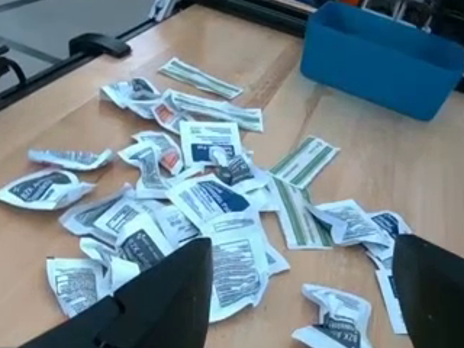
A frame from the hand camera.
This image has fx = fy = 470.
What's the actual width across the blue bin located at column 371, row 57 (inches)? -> About 7.0 in, judging by the image.
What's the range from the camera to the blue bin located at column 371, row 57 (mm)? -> 530 mm or so.
